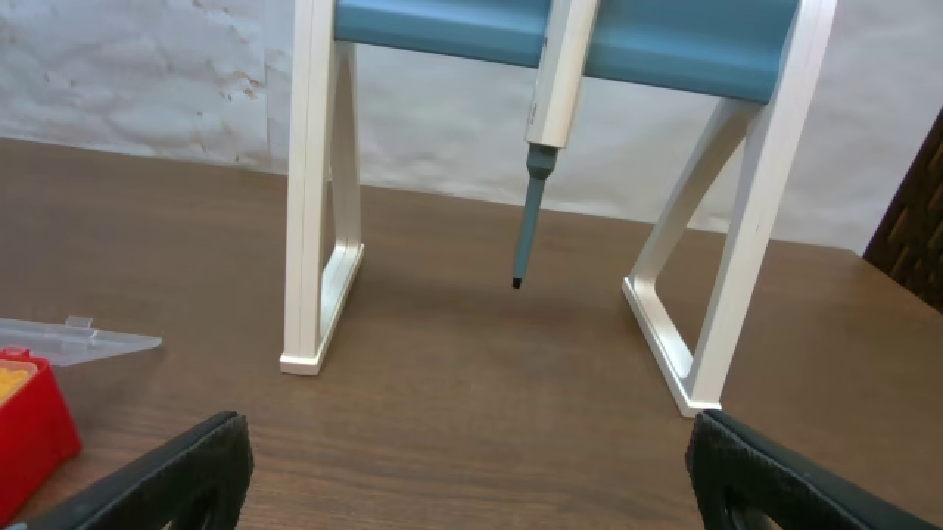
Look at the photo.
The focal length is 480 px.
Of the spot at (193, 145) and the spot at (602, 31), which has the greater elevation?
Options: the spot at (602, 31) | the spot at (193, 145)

the spot at (602, 31)

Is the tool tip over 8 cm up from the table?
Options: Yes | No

Yes

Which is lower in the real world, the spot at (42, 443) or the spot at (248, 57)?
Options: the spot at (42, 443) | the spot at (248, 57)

the spot at (42, 443)

